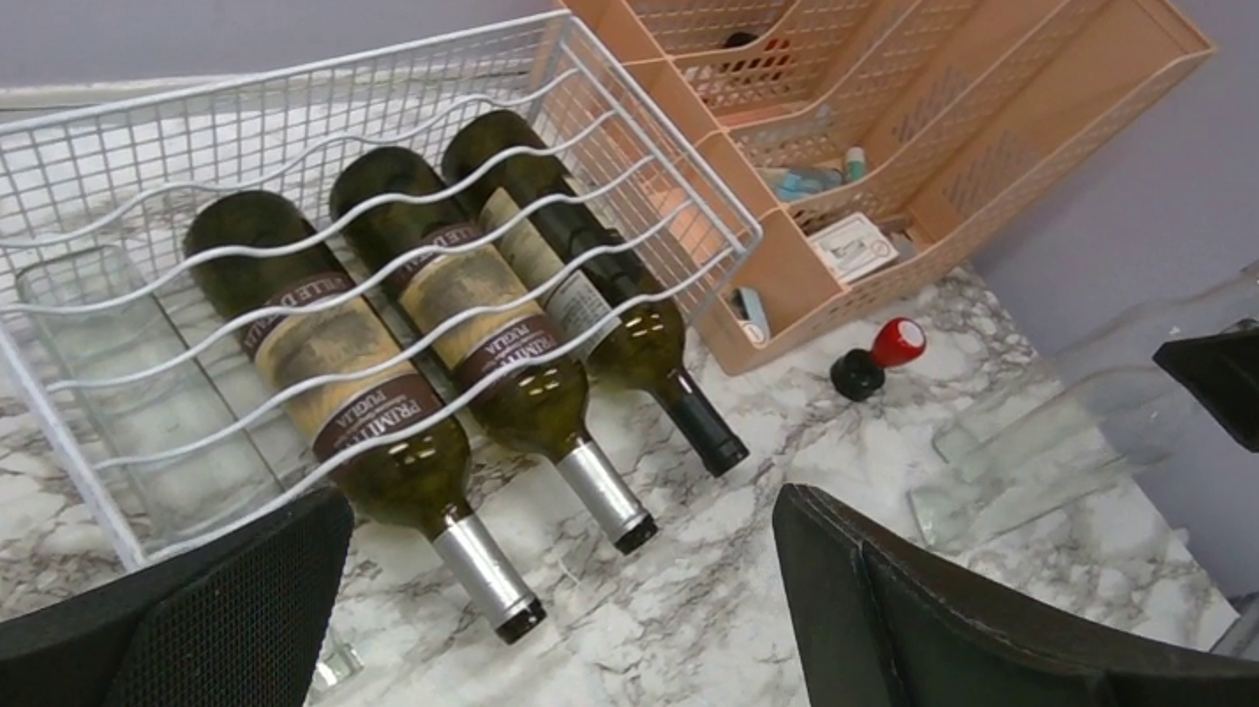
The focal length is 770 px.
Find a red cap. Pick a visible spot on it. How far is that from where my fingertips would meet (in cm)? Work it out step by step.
Where the fingertips would meet: at (560, 503), depth ≈ 14.9 cm
Red cap: at (900, 344), depth ≈ 58.2 cm
Forward = object depth − fingertip depth = 58.2 − 14.9 = 43.3 cm
Right of the fingertips ≈ 23.8 cm
Down from the fingertips ≈ -6.6 cm
Total distance = √(forward² + right² + down²) = √(43.3² + 23.8² + (-6.6)²) = 49.8 cm
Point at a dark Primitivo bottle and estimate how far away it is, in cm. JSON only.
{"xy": [531, 406], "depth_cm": 44.4}
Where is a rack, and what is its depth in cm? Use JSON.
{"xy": [1055, 71], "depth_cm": 62.7}
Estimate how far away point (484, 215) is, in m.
0.495
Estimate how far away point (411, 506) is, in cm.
40.0
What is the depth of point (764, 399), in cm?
60.2
